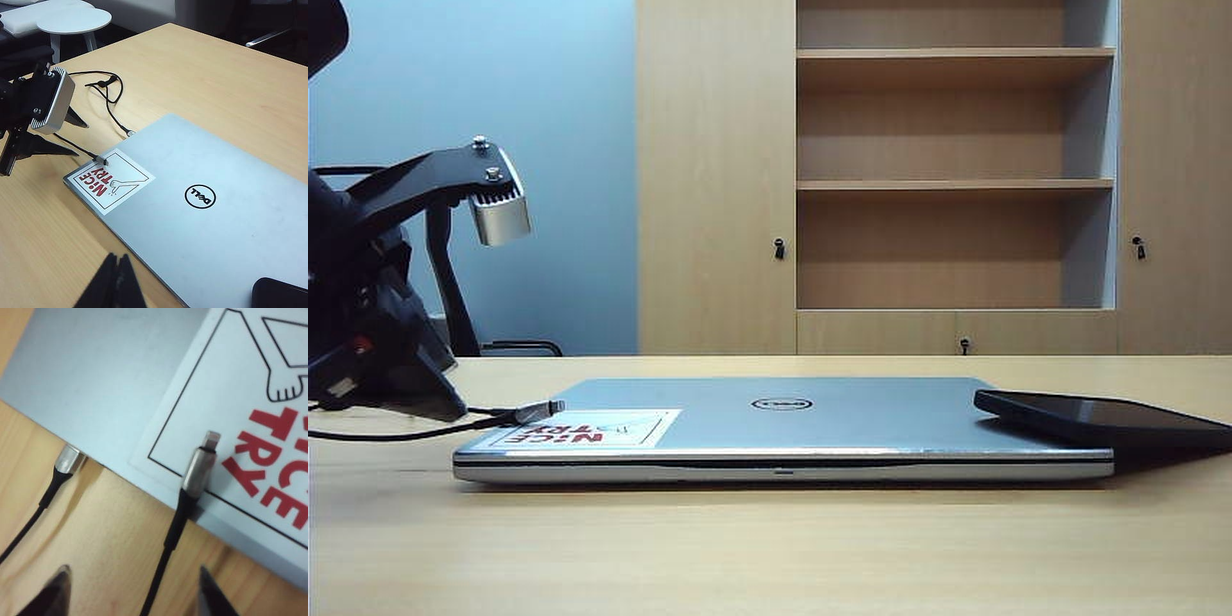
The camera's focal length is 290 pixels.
<question>In 3D, how far are the fingertips from the phone seen at column 297, row 294 (inches)? No need to be exact. Digits only.</question>
<answer>10</answer>
